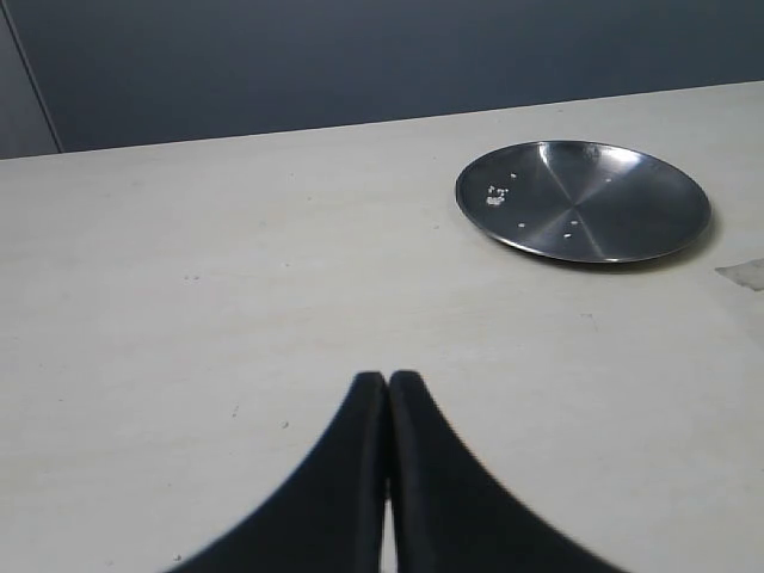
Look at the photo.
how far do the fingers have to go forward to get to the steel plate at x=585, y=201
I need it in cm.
38.2
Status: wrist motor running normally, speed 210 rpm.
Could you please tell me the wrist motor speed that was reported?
The reported wrist motor speed is 210 rpm.
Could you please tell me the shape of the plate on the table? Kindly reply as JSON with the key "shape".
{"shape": "round"}
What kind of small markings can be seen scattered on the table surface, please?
Small dark specks and scuffs
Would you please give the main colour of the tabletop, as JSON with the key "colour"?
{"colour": "cream"}
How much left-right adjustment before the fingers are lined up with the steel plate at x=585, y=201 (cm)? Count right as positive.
17.2
